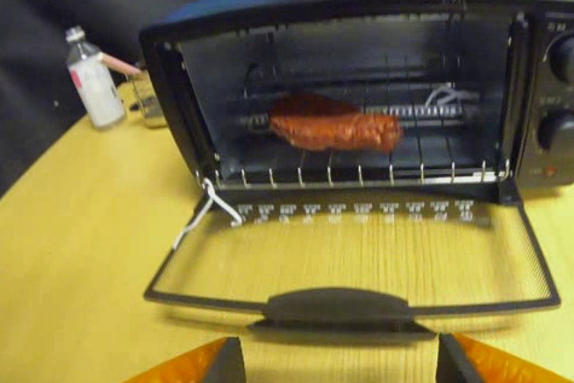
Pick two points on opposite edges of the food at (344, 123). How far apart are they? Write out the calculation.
True size ≈ 10.2 cm
Edges: (268, 122), (399, 124)
Size in pixels = √((399 - 268)² + (124 - 122)²) = 131 px
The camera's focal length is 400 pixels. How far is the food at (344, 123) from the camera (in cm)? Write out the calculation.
Depth = focal length · true size / size in pixels = 400 · 10.2 / 131 = 31.1 cm
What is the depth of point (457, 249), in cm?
26.9
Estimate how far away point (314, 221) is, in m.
0.31
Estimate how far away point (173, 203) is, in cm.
36.2
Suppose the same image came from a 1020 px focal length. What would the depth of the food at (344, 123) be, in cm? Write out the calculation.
Depth = focal length · true size / size in pixels = 1020 · 10.2 / 131 = 79.4 cm
